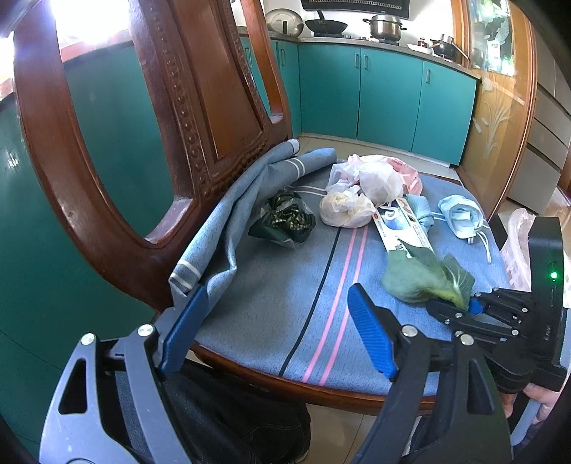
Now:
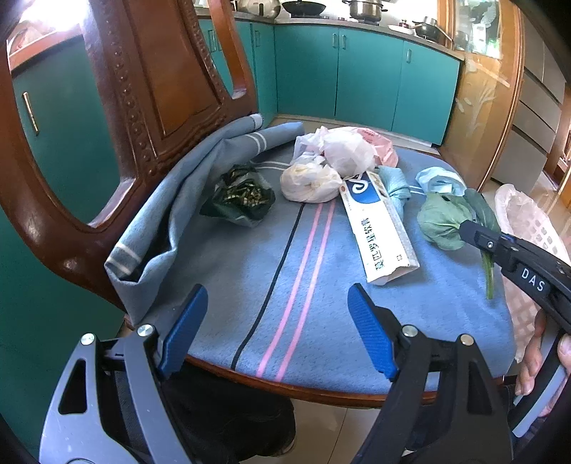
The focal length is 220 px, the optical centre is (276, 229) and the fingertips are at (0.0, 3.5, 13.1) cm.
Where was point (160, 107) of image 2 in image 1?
[213, 132]
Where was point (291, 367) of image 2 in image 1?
[332, 373]
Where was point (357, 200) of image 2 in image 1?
[389, 227]
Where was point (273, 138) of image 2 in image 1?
[310, 164]
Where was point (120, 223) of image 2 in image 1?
[178, 240]
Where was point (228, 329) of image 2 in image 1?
[276, 341]
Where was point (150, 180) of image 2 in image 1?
[205, 201]
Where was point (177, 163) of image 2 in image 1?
[231, 187]
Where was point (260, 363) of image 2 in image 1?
[306, 370]
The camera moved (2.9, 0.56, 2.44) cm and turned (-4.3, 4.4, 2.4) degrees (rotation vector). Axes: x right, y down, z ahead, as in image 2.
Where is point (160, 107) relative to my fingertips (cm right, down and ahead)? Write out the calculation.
In image 1: (213, 132)
Lens distortion: too large to triangulate
Depth: about 17.2 cm
Right of the camera: about -11.7 cm
Down from the camera: about -12.2 cm
Offset = (right, down, depth) - fingertips = (-11.7, -12.2, 17.2) - (0.0, 3.5, 13.1) = (-11.7, -15.7, 4.1) cm
Would the fingertips close on that exact spot? no
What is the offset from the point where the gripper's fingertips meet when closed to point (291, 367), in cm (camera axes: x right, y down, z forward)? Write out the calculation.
In image 1: (332, 373)
Lens distortion: too large to triangulate
Depth: about 13.7 cm
Right of the camera: about 1.1 cm
Down from the camera: about 10.1 cm
Offset = (right, down, depth) - fingertips = (1.1, 10.1, 13.7) - (0.0, 3.5, 13.1) = (1.1, 6.6, 0.6) cm
Would the fingertips close on that exact spot? no
